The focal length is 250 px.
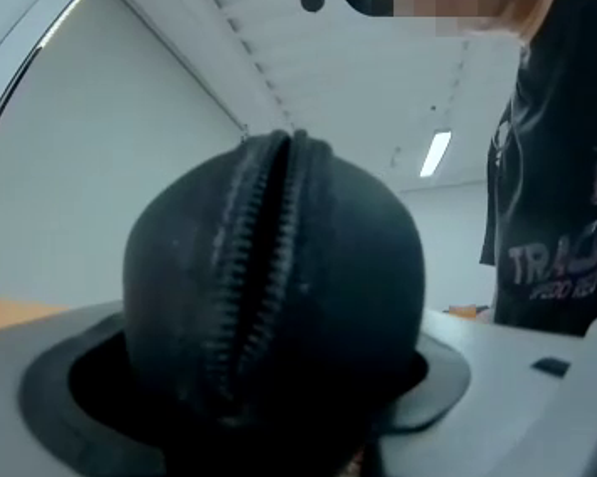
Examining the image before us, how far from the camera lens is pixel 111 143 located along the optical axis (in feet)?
2.924

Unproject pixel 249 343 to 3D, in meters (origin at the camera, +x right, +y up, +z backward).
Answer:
(-0.015, -0.035, -0.083)

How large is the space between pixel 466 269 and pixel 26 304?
457.2 centimetres

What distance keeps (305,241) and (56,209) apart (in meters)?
1.037

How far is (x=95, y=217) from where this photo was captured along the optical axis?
33.22 inches

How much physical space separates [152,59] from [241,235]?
1.662 metres

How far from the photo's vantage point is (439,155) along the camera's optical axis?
3.068 metres

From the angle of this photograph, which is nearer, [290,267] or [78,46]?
[290,267]

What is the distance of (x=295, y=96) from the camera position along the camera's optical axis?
92.11 inches

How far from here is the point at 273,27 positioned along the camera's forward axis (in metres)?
1.495

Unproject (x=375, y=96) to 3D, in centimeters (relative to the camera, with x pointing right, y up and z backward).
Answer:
(87.1, 144.1, -239.4)

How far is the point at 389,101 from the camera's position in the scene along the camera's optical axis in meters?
2.473

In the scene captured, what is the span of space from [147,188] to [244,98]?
4.325 feet

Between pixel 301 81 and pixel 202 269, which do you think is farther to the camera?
pixel 301 81

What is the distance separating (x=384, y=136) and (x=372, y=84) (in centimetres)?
99.6

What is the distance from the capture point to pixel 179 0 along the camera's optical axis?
37.82 inches

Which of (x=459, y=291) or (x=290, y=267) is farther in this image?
(x=459, y=291)

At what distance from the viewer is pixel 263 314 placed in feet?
0.272

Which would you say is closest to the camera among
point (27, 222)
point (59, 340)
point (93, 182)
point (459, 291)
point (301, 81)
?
point (59, 340)

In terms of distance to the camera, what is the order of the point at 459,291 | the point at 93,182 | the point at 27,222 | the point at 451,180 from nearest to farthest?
the point at 27,222, the point at 93,182, the point at 459,291, the point at 451,180

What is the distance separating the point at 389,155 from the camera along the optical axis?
3.583m

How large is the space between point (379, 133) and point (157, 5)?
2.839 metres

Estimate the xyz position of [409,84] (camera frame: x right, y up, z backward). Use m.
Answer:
(1.192, 1.475, -2.219)
